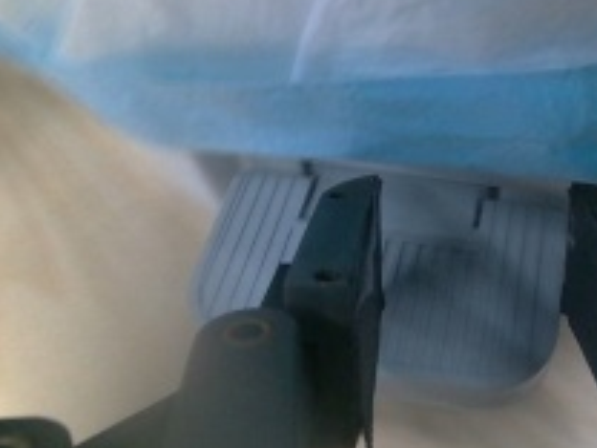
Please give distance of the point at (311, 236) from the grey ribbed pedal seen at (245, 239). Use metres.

0.052 metres

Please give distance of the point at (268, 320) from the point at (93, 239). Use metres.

0.108 metres

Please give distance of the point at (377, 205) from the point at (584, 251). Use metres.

0.036 metres

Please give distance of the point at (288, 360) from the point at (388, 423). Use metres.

0.068 metres

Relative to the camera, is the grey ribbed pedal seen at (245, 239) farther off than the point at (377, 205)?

yes

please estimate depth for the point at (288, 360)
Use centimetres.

6.7 centimetres

